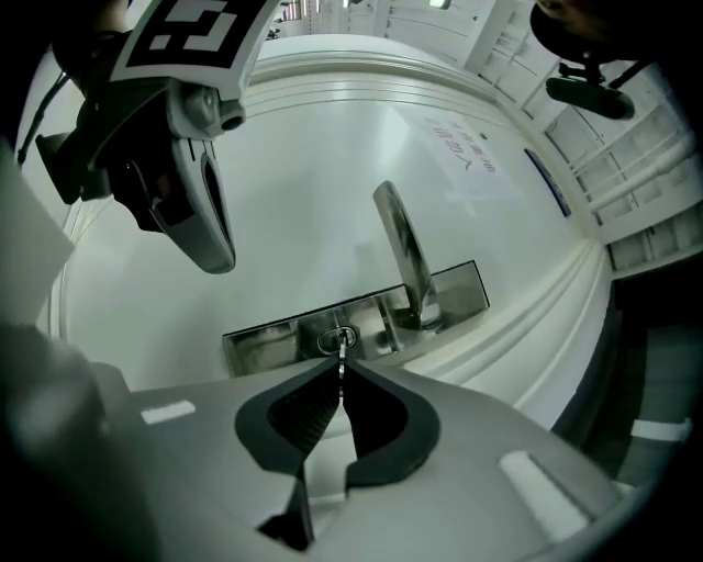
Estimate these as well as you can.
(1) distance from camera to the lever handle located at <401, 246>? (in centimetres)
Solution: 13.3 centimetres
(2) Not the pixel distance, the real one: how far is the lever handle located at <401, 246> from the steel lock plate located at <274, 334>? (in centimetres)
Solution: 14.9 centimetres
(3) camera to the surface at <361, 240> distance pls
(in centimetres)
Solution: 19.7 centimetres
